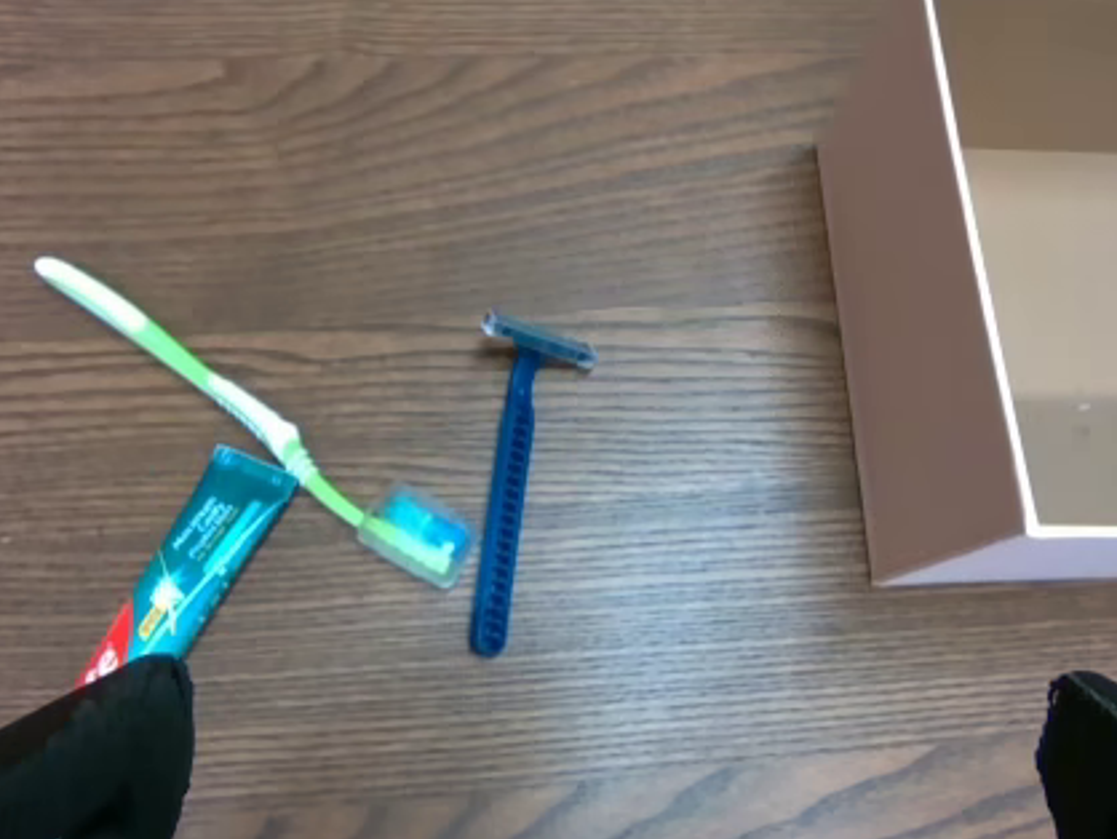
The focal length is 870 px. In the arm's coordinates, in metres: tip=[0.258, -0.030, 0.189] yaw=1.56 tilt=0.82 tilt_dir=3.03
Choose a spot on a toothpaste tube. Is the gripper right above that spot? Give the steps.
Toothpaste tube: pixel (241, 495)
Spot straight below the gripper: (553, 709)
Offset right in the picture ≈ -0.105 m
Offset up in the picture ≈ 0.064 m
Picture right, in the arm's axes = (cos(yaw), sin(yaw)) = (cos(1.56), sin(1.56)) = (0.011, 1.000)
Picture up, in the arm's axes = (-sin(yaw), cos(yaw)) = (-1.000, 0.011)
Move = offset right * picture right + offset up * picture up = -0.105 * (0.011, 1.000) + 0.064 * (-1.000, 0.011) = (-0.065, -0.104) m
New position = tip + move = (0.258, -0.030) + (-0.065, -0.104) = (0.193, -0.134) m
Distance to move = sqrt((-0.065)^2 + (-0.104)^2) = 0.123 m
Lined up (within 0.02 m)? 0.123 >= 0.02, so no
